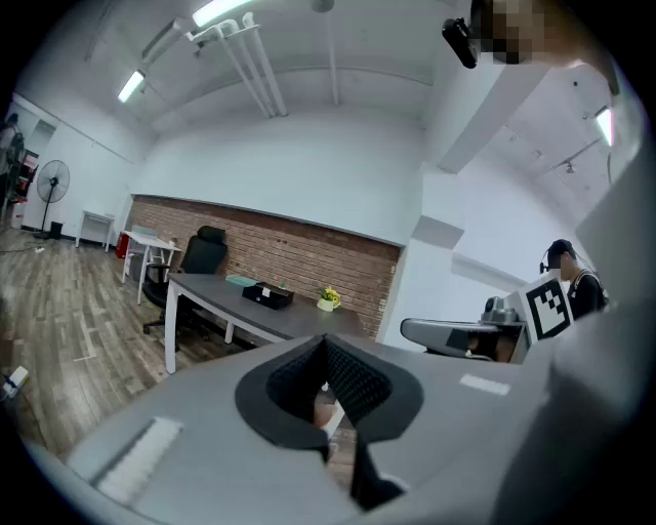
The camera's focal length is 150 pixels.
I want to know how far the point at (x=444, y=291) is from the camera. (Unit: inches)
Around 43.7 inches.

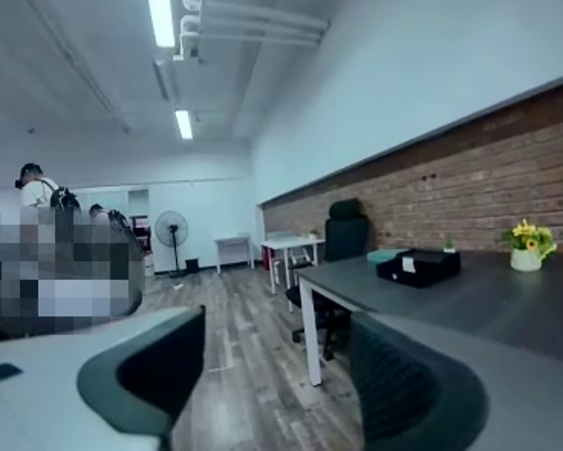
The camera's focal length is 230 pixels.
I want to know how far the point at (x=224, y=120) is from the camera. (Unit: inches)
Around 163.9 inches.

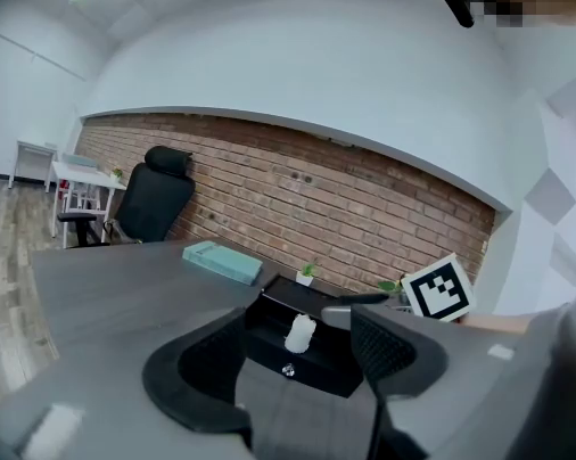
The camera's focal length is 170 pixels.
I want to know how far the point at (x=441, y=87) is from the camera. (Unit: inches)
Around 20.3 inches.

